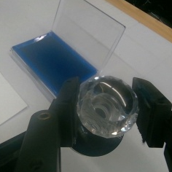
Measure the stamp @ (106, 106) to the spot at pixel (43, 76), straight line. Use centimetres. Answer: ~18.2 cm
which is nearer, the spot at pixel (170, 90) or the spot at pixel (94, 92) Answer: the spot at pixel (94, 92)
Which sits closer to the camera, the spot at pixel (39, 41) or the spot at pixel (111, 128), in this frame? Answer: the spot at pixel (111, 128)
